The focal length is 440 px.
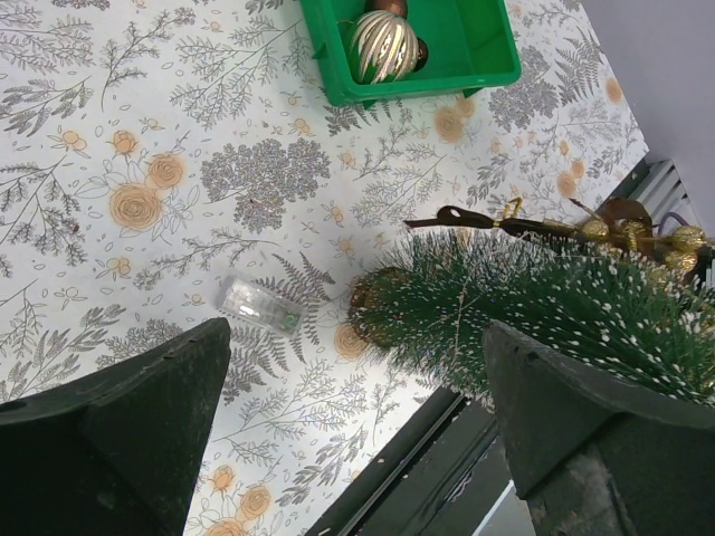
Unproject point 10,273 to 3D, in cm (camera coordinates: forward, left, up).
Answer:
(32.5, 26.3, -0.1)

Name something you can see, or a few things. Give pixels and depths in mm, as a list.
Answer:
- green bin (492, 50): 526 mm
- gold striped ball (383, 45): 414 mm

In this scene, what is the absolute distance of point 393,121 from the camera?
49.8cm

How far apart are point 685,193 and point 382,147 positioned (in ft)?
2.102

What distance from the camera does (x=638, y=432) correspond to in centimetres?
6.6

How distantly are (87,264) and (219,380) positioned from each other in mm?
277

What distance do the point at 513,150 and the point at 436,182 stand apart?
0.476 ft

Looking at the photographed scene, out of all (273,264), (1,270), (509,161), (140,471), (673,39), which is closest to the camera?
(140,471)

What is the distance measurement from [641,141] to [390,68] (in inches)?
21.39

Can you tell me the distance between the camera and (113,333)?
1.160 feet

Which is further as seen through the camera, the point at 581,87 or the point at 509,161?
the point at 581,87

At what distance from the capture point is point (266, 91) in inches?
16.95

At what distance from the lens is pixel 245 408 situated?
1.305ft

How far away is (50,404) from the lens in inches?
2.86

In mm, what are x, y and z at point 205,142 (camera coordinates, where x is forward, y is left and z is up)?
(399, 142, 120)

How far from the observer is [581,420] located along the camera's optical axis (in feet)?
0.271

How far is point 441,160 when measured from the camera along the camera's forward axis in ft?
1.726

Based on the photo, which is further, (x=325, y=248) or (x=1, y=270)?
(x=325, y=248)
